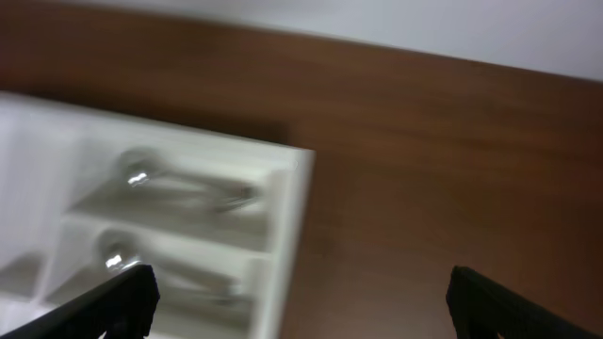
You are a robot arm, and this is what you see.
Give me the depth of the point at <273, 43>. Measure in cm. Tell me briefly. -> The point at <273, 43> sits 41.3cm from the camera.
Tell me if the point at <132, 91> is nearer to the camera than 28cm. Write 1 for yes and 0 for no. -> 0
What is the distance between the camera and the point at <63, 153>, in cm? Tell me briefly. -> From where the picture was taken, the point at <63, 153> is about 40.6cm away.
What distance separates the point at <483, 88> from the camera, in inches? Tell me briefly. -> Along the camera's viewing axis, the point at <483, 88> is 15.2in out.
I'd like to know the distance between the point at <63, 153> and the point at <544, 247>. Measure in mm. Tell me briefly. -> Between the point at <63, 153> and the point at <544, 247>, the distance is 614mm.
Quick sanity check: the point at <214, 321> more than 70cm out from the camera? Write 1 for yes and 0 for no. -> 0
